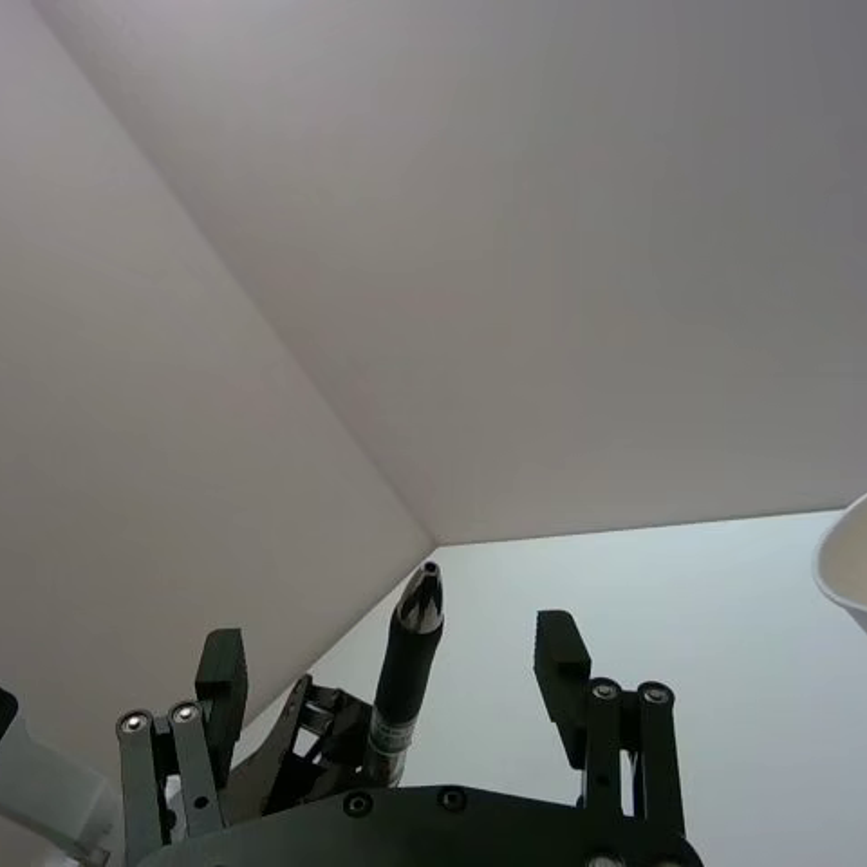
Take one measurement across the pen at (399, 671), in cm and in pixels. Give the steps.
Physical size ≈ 1.1 cm
Endpoints: (382, 668), (428, 678)
Size in the image = √((428 - 382)² + (678 - 668)²) = 47 px
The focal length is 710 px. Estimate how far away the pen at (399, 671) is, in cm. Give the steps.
Depth = focal length · physical size / size in the image = 710 · 1.1 / 47 = 16.6 cm
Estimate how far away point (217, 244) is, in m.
0.89
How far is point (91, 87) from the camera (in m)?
0.80
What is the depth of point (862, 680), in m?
0.35
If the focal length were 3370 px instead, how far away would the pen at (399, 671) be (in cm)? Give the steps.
Depth = focal length · physical size / size in the image = 3370 · 1.1 / 47 = 78.9 cm
